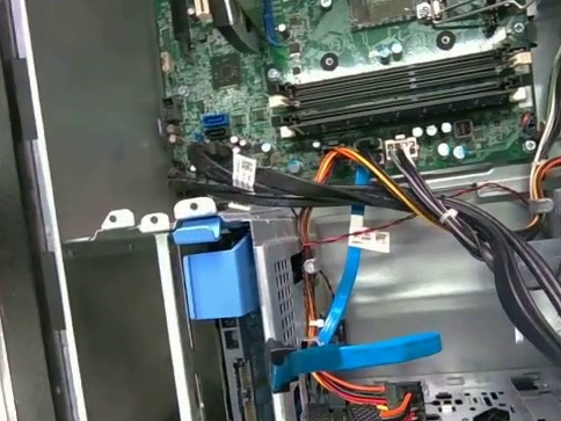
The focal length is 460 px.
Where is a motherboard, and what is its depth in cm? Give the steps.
Pixel: (291, 60)
Edges: (162, 71), (531, 71)
Size in pixels = 531 - 162 = 369 px
True size: about 24.2 cm
Distance = focal length * true size / size in pixels = 460 * 24.2 / 369 = 30.2 cm
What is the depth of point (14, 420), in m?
0.188
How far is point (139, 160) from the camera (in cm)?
28.1
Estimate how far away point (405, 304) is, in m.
0.324
